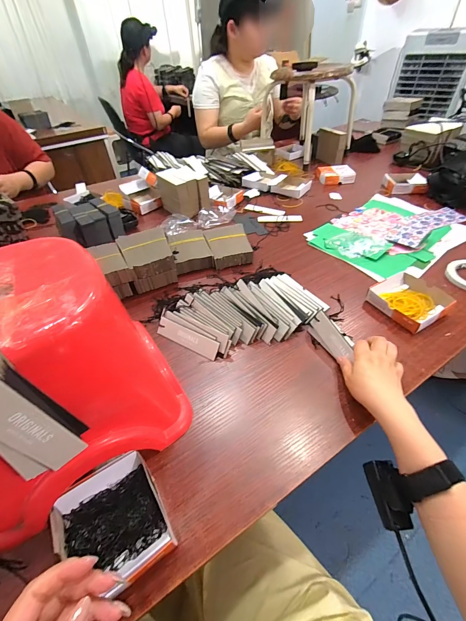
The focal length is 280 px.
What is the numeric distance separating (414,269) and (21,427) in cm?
71.4

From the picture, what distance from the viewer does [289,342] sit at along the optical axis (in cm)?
48.9

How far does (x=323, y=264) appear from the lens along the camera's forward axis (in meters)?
0.651

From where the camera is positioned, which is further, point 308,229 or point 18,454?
point 308,229

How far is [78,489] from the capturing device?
0.313m

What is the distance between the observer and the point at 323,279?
609mm

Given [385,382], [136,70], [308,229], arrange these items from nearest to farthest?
[385,382], [308,229], [136,70]

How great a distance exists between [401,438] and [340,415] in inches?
3.29

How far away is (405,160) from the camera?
109.1cm

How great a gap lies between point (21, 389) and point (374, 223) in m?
0.820

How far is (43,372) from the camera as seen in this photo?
229mm

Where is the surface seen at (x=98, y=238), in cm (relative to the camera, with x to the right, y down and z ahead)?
(-36.1, -19.3, 74.9)

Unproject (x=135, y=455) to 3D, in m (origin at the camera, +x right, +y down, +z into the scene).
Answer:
(-0.119, 0.178, 0.342)

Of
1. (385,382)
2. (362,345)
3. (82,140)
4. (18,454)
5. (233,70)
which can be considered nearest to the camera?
(18,454)

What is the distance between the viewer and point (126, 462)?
337 mm

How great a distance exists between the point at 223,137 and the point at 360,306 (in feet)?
3.776

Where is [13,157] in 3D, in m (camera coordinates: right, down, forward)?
(-0.876, -0.609, 1.112)

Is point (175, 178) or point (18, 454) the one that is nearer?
point (18, 454)

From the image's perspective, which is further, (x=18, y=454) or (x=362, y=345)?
(x=362, y=345)

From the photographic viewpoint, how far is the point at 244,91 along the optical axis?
131.9cm

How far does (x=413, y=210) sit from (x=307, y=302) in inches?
21.61

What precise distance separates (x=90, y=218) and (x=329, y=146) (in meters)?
0.945

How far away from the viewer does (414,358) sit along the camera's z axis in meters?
0.458
